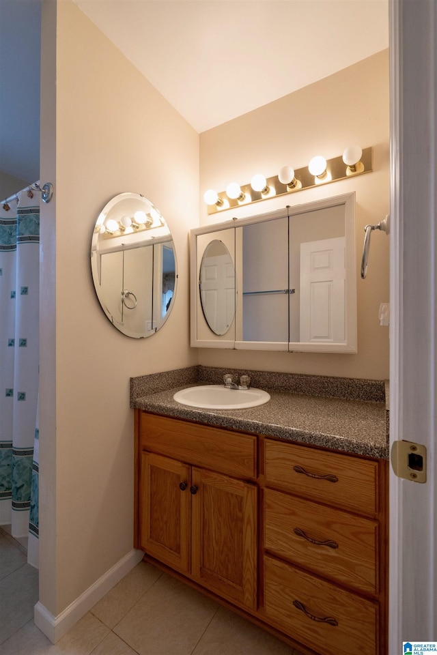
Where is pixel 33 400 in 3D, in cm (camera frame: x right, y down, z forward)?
(-104, 41, 163)

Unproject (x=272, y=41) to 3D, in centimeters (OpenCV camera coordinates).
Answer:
(25, -134, 136)

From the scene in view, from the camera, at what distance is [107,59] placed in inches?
52.5

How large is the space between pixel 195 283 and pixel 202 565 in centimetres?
145

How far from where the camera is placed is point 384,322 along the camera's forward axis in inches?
44.9

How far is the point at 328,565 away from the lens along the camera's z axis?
0.95 metres

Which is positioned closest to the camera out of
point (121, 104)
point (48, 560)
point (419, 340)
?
point (419, 340)

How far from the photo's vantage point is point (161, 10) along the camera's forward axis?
1.23 metres

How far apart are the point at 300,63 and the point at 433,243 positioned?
1.55m

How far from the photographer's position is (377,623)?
0.89 meters

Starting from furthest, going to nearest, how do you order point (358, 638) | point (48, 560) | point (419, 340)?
point (48, 560) → point (358, 638) → point (419, 340)

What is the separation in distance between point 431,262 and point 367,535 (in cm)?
87

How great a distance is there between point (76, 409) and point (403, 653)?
3.83 feet

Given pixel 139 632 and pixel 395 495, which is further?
pixel 139 632

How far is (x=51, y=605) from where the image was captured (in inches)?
44.0

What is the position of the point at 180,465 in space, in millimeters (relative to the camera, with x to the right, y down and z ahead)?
(-170, 622, 1301)

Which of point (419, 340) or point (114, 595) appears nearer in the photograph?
point (419, 340)

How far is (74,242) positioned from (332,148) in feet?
4.49

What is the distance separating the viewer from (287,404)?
133 centimetres

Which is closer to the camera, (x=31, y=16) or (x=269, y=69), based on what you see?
(x=31, y=16)

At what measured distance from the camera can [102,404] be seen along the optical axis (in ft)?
4.27

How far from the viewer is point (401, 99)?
1.63 feet

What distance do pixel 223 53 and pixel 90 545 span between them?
2.36 metres
